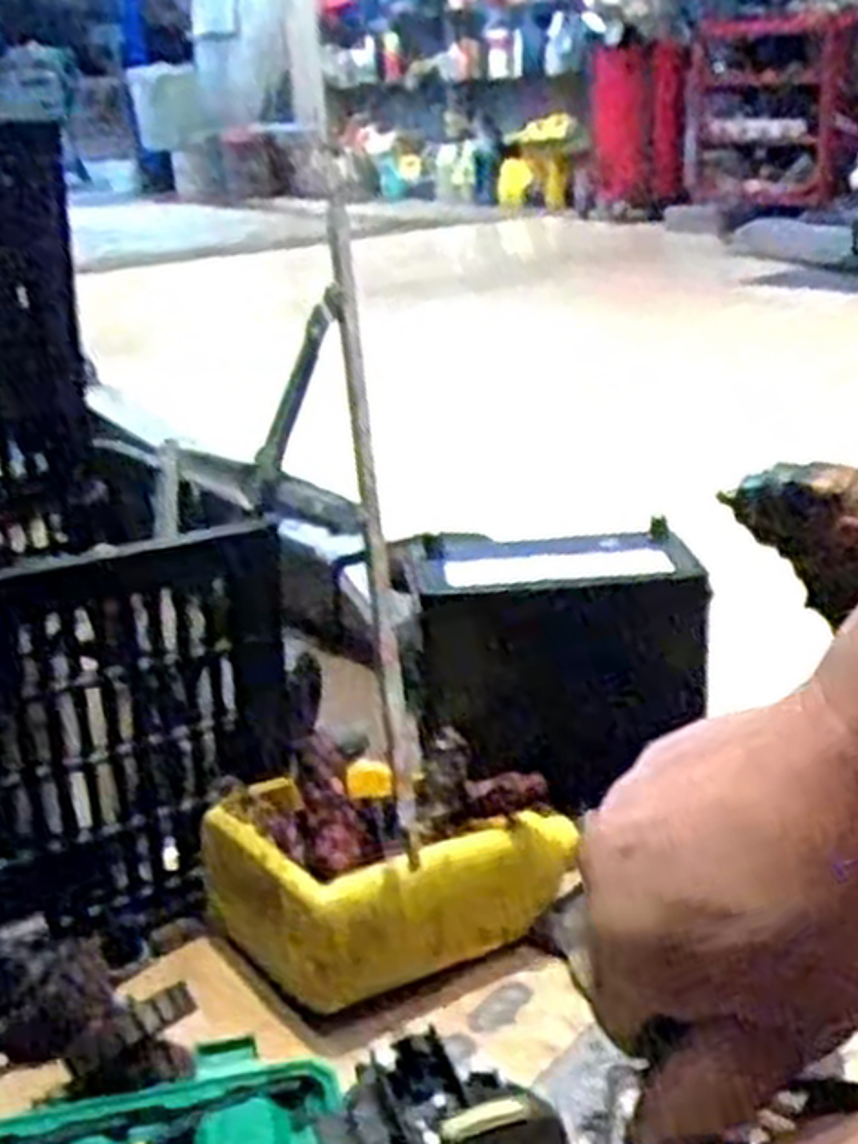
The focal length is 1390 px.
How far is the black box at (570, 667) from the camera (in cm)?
115.1
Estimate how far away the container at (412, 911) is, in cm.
95.9
